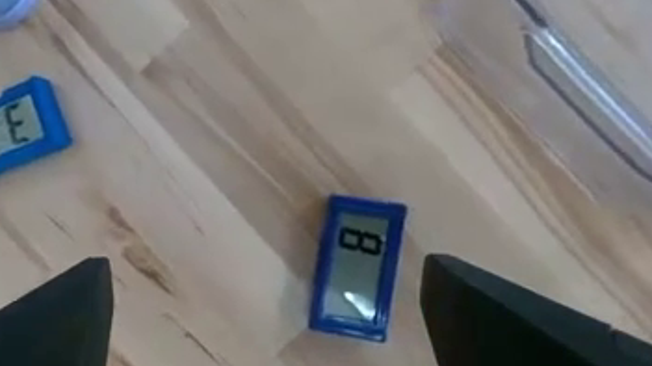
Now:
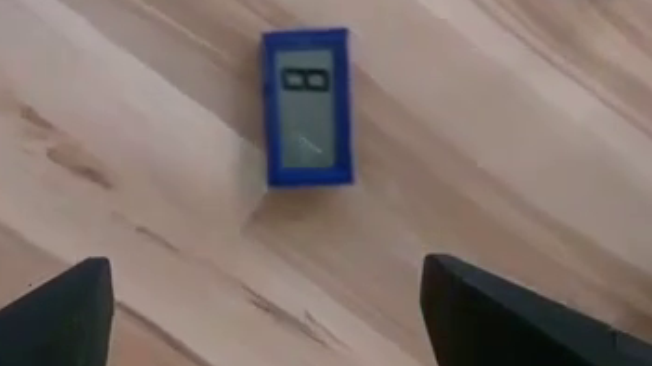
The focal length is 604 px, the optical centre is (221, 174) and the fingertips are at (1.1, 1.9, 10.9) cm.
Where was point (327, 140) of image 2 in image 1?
[369, 299]
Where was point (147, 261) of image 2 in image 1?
[188, 362]
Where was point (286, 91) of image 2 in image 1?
[341, 248]
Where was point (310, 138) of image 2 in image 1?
[354, 294]
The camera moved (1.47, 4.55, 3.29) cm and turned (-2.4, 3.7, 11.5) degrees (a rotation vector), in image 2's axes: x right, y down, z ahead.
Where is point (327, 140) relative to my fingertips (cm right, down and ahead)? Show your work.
Match in image 1: (369, 299)
Lens distortion: small
With the camera's turn undone = (369, 299) rotated by (2.4, -3.7, -11.5) degrees = (346, 244)
Disparity in y = 244 - 140 = 104 px
Pixels from centre = 244 - 174 = 70 px
Depth = (focal length · move down - pixels from centre · move ahead) / disparity = (604 · 4.55 - 70 · 3.29) / 104 = (2748.2 - 230.3) / 104 = 2517.9 / 104 = 24.2 cm
Right of the camera = (x - centre x) · depth / focal length = (327 - 221) · 24.2 / 604 = 4.2 cm
Down from the camera = (y - centre y) · depth / focal length = (140 - 174) · 24.2 / 604 = -1.4 cm
Offset = (right, down, depth) - fingertips = (4.2, -1.4, 24.2) - (1.1, 1.9, 10.9) = (3.1, -3.3, 13.3) cm
Would the fingertips close on that exact spot? no
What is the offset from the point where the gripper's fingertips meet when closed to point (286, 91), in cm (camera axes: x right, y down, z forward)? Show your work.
Match in image 1: (341, 248)
Lens distortion: small
With the camera's turn undone = (341, 248) rotated by (2.4, -3.7, -11.5) degrees = (310, 201)
Disparity in y = 201 - 91 = 110 px
Pixels from centre = 201 - 174 = 27 px
Depth = (focal length · move down - pixels from centre · move ahead) / disparity = (604 · 4.55 - 27 · 3.29) / 110 = (2748.2 - 88.83) / 110 = 2659.37 / 110 = 24.2 cm
Right of the camera = (x - centre x) · depth / focal length = (286 - 221) · 24.2 / 604 = 2.6 cm
Down from the camera = (y - centre y) · depth / focal length = (91 - 174) · 24.2 / 604 = -3.3 cm
Offset = (right, down, depth) - fingertips = (2.6, -3.3, 24.2) - (1.1, 1.9, 10.9) = (1.5, -5.2, 13.3) cm
Would the fingertips close on that exact spot? no
